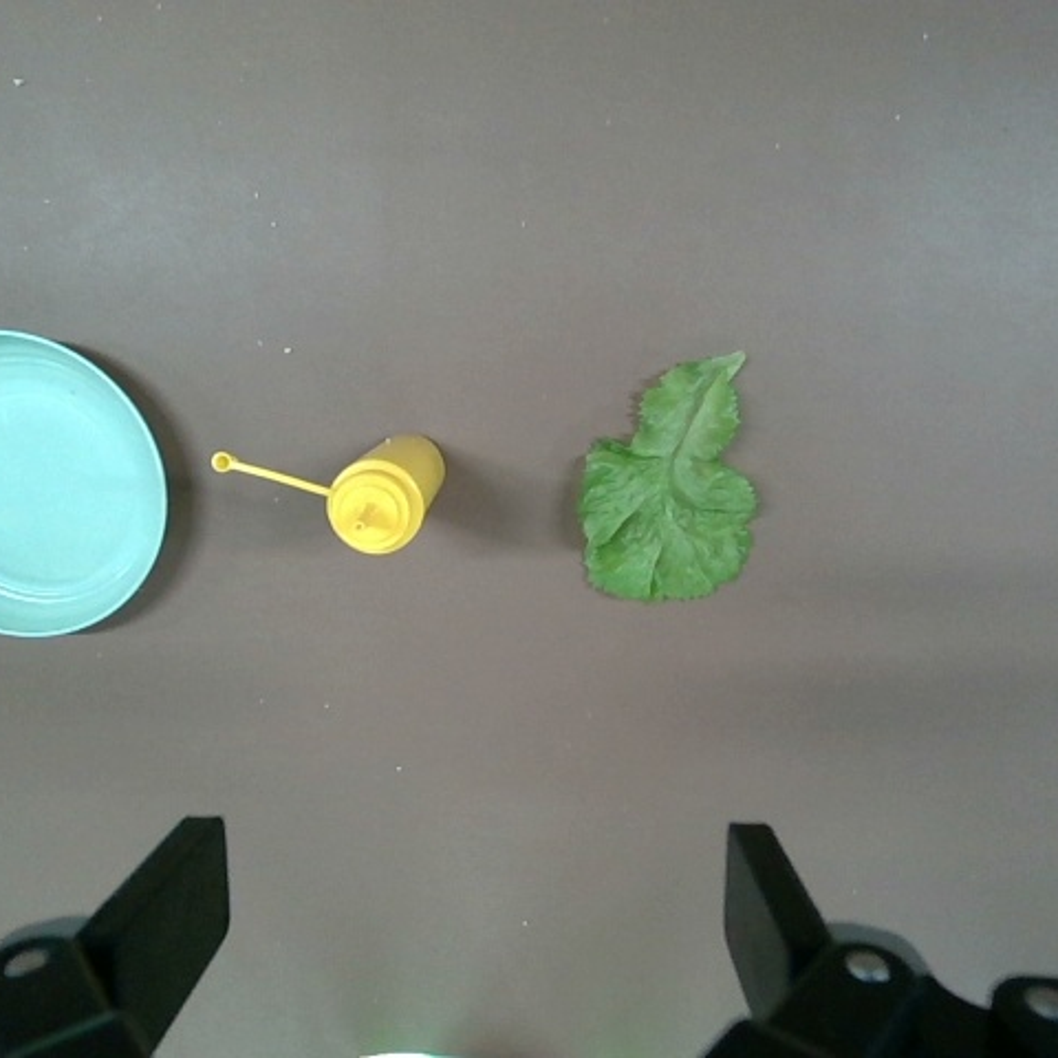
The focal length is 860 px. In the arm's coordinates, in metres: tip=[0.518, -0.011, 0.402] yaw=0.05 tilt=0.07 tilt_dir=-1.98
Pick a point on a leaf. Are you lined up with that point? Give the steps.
Leaf: at (664, 508)
Going straight down, the gripper lands at: (537, 514)
Error right in the image: about 0.081 m
Error up in the image: about 0.006 m
Image right, in the arm's axes = (cos(yaw), sin(yaw)) = (cos(0.05), sin(0.05)) = (0.999, 0.050)
Image up, in the arm's axes = (-sin(yaw), cos(yaw)) = (-0.050, 0.999)
Move = error right * image right + error up * image up = 0.081 * (0.999, 0.050) + 0.006 * (-0.050, 0.999) = (0.081, 0.010) m
Target = tip + move = (0.518, -0.011) + (0.081, 0.010) = (0.599, -0.001) m
Length of the move = sqrt(0.081^2 + 0.010^2) = 0.082 m
Lined up (within 0.02 m)? 0.082 >= 0.02, so no
